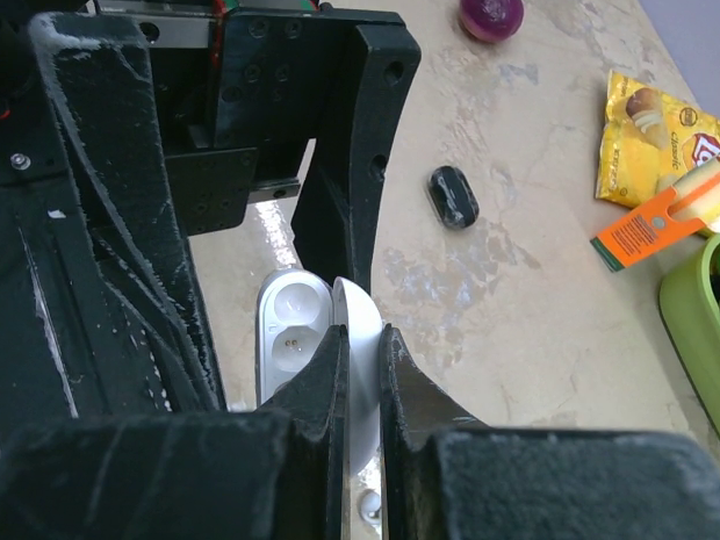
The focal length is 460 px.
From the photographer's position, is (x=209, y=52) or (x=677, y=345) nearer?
(x=209, y=52)

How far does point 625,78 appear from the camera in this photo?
549mm

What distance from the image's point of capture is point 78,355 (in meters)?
0.350

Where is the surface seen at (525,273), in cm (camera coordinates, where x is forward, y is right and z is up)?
(47.1, 17.2, -0.4)

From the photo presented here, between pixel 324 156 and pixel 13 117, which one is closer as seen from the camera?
pixel 324 156

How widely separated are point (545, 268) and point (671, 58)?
0.408 metres

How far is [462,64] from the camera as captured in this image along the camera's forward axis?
1.744ft

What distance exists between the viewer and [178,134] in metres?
0.152

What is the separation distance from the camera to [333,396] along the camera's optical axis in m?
0.087

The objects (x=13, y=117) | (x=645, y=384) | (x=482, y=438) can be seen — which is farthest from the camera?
(x=645, y=384)

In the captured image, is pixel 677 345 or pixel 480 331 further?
pixel 677 345

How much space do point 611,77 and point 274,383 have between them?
1.936ft

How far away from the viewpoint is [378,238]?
442 millimetres

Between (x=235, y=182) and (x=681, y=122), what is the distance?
59.8 cm

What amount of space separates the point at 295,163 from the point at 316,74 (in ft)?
0.169

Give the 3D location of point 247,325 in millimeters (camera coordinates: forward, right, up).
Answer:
(391, -95, -48)

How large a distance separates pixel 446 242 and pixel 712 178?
0.818 feet

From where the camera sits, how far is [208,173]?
0.165 metres

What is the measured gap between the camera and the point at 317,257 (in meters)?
0.186

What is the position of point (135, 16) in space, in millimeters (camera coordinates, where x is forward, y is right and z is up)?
(115, -56, 63)

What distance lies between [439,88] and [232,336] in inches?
13.73

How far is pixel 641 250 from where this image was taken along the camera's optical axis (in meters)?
0.455

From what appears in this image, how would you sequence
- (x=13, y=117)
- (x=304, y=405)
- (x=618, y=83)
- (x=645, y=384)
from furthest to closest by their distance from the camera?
(x=618, y=83) → (x=645, y=384) → (x=13, y=117) → (x=304, y=405)
